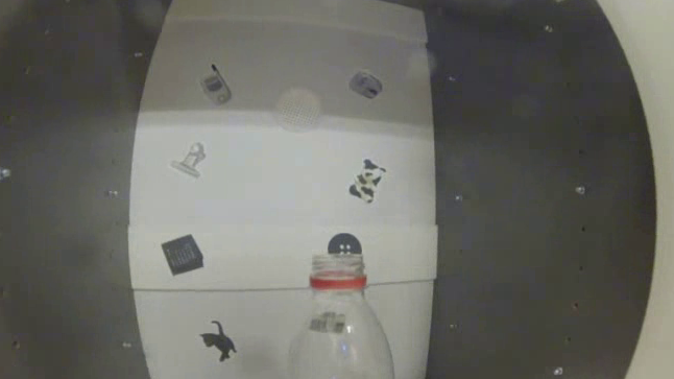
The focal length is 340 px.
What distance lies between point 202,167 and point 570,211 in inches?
13.83

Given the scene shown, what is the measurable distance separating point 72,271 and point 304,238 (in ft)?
0.789

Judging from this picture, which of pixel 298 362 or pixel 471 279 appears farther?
pixel 471 279

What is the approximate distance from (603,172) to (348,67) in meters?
0.328

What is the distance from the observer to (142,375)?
263 mm

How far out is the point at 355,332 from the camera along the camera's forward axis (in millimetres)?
153

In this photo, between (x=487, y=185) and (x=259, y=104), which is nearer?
(x=487, y=185)

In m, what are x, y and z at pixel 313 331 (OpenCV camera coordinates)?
(-0.013, 0.082, 0.156)

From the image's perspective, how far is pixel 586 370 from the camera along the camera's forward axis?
15.8cm

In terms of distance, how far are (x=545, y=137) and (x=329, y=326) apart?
237 millimetres

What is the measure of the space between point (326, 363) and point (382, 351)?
3.2cm

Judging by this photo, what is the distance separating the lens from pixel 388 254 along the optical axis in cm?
38.2

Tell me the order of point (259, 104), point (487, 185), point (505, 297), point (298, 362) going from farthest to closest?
point (259, 104) → point (487, 185) → point (505, 297) → point (298, 362)

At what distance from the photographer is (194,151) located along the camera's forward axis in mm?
340

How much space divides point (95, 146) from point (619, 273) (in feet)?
1.329

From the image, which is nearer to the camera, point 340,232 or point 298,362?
point 298,362

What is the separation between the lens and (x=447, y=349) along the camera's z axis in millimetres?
346

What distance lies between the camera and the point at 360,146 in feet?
1.297

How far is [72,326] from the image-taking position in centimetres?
15.6

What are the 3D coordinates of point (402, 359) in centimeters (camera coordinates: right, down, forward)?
(8.4, 24.6, 37.0)

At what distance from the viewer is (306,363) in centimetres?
14.9

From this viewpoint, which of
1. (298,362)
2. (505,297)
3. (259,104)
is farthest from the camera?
(259,104)

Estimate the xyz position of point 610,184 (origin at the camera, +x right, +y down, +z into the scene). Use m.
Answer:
(0.187, -0.012, 0.172)
